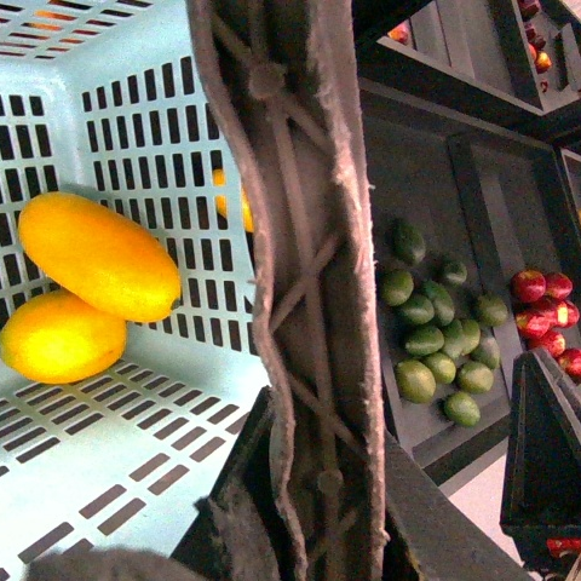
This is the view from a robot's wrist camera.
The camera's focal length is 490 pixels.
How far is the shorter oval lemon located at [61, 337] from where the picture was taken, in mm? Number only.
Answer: 286
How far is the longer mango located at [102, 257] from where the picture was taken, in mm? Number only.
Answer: 280
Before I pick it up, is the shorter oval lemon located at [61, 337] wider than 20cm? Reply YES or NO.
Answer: NO.
